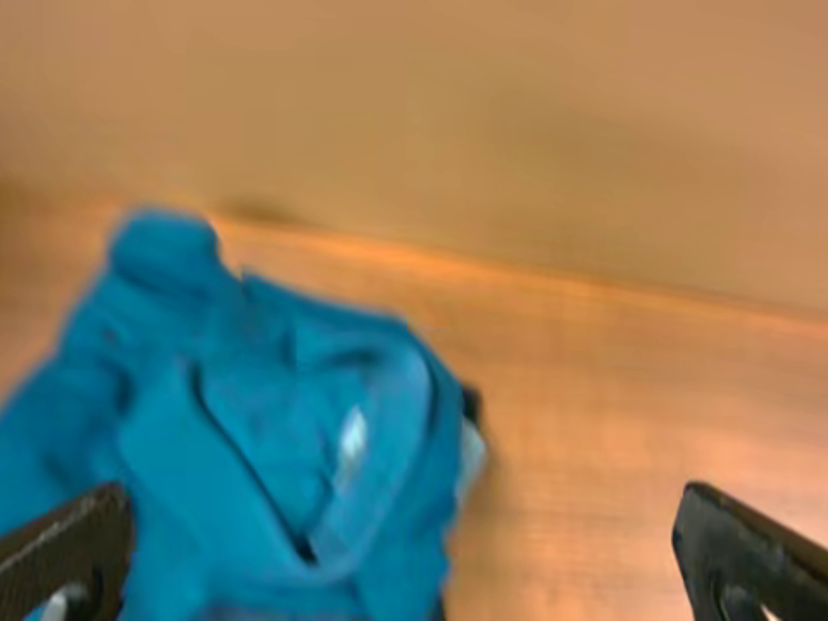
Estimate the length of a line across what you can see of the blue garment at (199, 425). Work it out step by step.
Actual size ~ 26.0 cm
Opposite edges: (17, 392), (458, 473)
Apparent size = sqrt((458 - 17)**2 + (473 - 392)**2) = 448 px
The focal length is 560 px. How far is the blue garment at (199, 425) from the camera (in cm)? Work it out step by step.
Depth = focal length * actual size / apparent size = 560 * 26.0 / 448 = 32.5 cm
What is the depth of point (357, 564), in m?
0.30
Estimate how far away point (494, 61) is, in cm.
34.2
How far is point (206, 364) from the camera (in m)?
0.33
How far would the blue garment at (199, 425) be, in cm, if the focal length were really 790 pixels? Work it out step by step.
Depth = focal length * actual size / apparent size = 790 * 26.0 / 448 = 45.8 cm
